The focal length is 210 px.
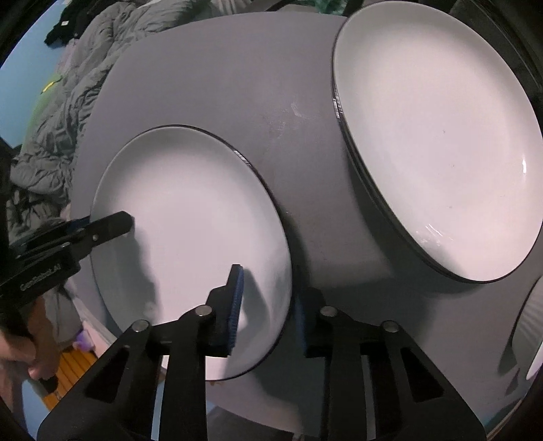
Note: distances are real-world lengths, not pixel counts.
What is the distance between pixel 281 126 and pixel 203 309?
10.7 cm

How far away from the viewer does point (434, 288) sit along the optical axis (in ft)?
0.308

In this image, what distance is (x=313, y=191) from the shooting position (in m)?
0.114

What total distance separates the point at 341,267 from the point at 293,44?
157 millimetres

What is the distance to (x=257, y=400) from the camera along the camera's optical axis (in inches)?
5.10

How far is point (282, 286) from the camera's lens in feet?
0.320

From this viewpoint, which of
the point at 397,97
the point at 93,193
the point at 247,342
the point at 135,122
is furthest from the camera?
the point at 93,193

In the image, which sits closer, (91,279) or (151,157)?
(151,157)

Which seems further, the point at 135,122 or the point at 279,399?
the point at 135,122

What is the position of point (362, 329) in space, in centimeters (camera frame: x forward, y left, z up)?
(6.7, -3.8, -4.2)

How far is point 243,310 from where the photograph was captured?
0.398 ft

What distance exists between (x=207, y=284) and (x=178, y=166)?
79 millimetres

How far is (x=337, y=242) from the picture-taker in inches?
4.39

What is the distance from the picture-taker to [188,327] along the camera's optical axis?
66 millimetres

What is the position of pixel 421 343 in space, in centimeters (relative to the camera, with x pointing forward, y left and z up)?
(9.5, -11.0, -8.6)

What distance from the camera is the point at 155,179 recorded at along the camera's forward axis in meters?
0.130

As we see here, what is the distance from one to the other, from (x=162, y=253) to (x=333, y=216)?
0.120 metres
